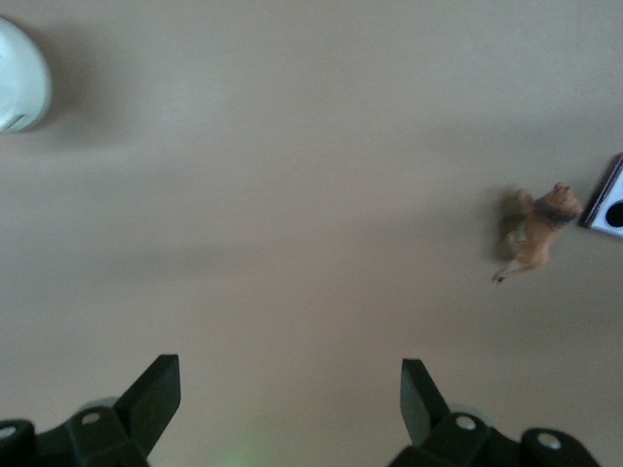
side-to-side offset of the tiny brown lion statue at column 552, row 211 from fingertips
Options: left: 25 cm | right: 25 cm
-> right: 25 cm
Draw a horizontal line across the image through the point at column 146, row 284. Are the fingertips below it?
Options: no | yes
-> yes
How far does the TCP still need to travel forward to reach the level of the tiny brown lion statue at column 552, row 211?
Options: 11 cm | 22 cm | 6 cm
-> 22 cm
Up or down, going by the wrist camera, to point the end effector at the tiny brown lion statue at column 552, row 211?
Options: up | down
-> up
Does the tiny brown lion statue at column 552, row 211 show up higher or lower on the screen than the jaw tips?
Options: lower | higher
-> higher
